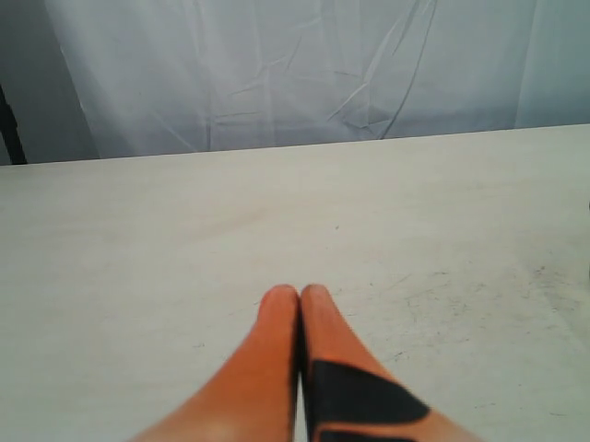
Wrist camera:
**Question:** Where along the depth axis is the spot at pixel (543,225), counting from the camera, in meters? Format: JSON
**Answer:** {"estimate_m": 0.468}

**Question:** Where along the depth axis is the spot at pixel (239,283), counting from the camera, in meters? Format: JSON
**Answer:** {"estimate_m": 0.418}

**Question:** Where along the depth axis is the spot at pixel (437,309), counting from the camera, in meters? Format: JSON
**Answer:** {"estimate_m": 0.374}

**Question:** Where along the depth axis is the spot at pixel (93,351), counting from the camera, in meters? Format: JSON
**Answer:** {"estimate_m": 0.359}

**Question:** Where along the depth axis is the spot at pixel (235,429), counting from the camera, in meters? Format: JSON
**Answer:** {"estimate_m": 0.060}

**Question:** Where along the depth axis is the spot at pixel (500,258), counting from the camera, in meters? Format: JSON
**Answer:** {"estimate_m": 0.426}

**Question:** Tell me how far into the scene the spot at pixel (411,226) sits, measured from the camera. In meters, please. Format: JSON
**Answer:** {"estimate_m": 0.478}

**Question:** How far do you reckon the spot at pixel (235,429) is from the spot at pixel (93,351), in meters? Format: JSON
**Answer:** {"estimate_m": 0.345}

